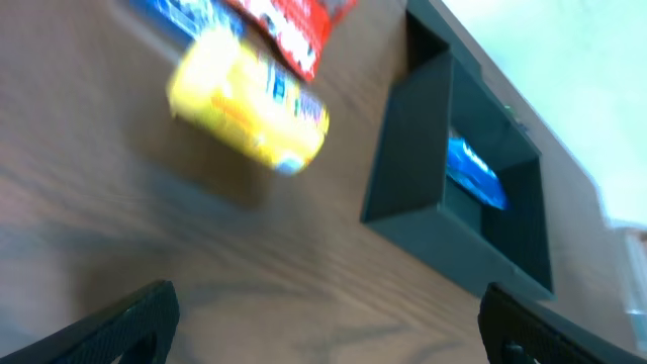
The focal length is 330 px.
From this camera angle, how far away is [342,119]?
0.308 m

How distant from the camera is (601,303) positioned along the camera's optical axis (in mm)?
641

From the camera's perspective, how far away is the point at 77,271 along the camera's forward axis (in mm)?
159

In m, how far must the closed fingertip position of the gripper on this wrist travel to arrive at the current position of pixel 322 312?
0.157

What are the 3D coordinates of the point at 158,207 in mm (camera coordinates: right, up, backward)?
(-98, -15, -189)

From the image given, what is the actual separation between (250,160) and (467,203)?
29.1 cm

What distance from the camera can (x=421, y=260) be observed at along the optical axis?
1.060 feet

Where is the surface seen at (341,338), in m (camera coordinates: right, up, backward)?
(0.011, -0.116, -0.244)

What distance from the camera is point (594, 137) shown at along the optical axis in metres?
0.764

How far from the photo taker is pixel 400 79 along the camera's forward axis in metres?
0.393

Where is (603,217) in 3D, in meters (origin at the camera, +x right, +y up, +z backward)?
(0.709, -0.091, -0.833)

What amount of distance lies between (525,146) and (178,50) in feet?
1.271

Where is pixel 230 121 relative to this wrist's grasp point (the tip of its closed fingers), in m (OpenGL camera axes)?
(-0.055, 0.069, -0.096)

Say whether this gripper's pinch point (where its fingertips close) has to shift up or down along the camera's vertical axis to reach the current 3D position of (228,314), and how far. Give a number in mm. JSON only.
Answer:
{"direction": "down", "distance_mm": 47}

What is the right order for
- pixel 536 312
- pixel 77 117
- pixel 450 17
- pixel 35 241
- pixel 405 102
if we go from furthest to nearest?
pixel 450 17 > pixel 405 102 > pixel 77 117 > pixel 35 241 > pixel 536 312

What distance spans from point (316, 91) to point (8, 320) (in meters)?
0.246

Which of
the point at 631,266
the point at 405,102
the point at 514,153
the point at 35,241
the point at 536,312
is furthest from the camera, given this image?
the point at 631,266

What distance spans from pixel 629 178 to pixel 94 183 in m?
1.130

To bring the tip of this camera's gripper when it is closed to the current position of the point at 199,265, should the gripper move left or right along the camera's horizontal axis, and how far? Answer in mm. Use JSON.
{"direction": "left", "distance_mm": 75}

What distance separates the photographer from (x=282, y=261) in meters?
0.230

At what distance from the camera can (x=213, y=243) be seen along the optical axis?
0.669 feet

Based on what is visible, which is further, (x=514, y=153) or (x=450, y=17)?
(x=450, y=17)

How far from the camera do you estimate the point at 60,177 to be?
0.164 meters

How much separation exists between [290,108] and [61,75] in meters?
0.125

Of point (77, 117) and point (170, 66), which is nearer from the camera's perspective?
point (77, 117)

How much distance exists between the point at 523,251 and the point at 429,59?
27.2 cm

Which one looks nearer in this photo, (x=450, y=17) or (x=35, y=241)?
(x=35, y=241)
